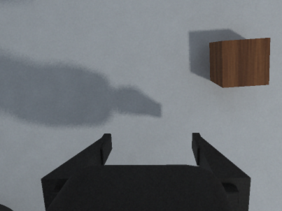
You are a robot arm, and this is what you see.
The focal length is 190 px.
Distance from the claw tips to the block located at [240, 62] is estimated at 10.7 cm.
